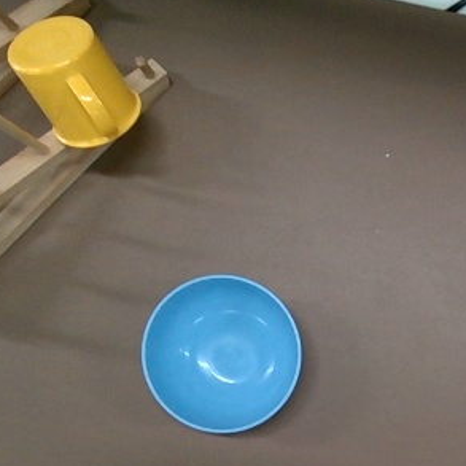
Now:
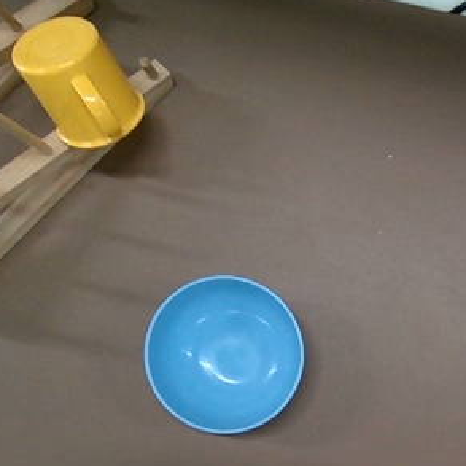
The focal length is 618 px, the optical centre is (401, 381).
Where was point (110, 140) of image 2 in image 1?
[106, 140]
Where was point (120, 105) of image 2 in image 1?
[116, 105]
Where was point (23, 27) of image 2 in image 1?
[18, 27]
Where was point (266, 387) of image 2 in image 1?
[264, 386]
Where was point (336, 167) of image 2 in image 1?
[333, 166]
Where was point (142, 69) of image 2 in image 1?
[138, 68]
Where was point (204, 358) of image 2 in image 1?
[201, 358]
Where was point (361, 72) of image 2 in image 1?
[358, 70]
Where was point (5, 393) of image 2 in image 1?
[3, 393]
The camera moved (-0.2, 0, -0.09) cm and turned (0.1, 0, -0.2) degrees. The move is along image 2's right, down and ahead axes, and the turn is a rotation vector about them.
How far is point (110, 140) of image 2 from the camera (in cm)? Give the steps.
Same point in image 1: (106, 140)
Lens distortion: small
Corrected for the turn = (106, 140) rotated by (-0.1, 0, 0.2) degrees = (107, 140)
Shift in x = 107 - 110 = -3 px, too small to triangulate
Depth ≈ 49.8 cm
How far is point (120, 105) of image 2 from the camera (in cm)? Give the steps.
Same point in image 1: (116, 105)
Lens distortion: small
Corrected for the turn = (116, 105) rotated by (-0.1, 0, 0.2) degrees = (117, 105)
Shift in x = 117 - 120 = -3 px, too small to triangulate
Depth ≈ 48.9 cm
